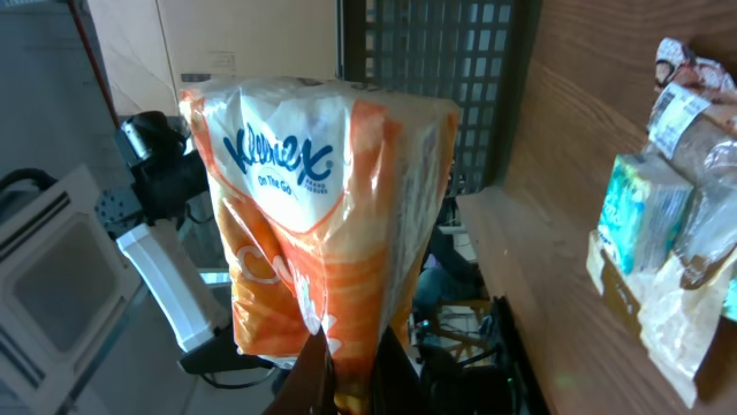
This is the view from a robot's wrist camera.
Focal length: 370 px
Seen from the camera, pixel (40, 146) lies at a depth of 96 in.
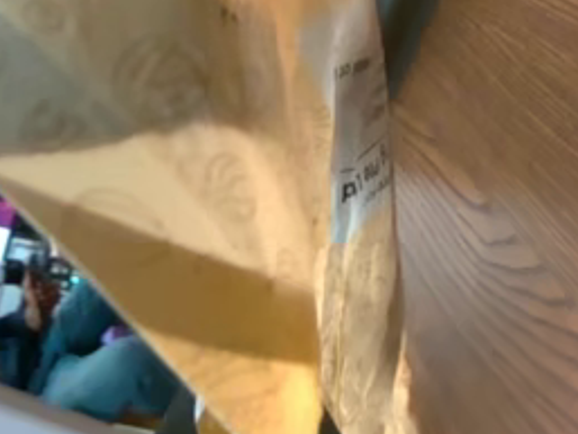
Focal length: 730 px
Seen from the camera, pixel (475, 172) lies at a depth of 19 in.
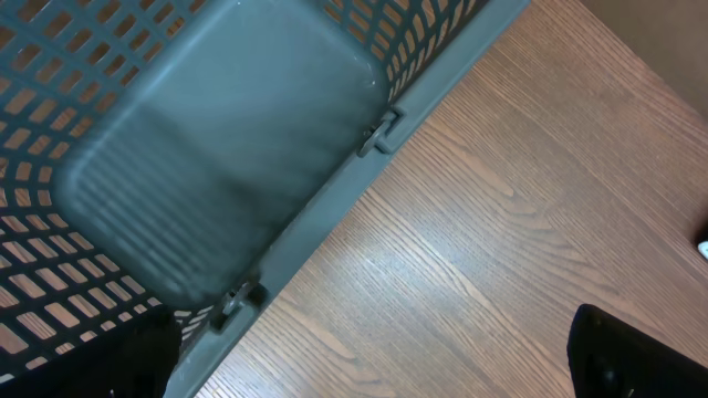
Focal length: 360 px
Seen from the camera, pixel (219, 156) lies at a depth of 17 in.
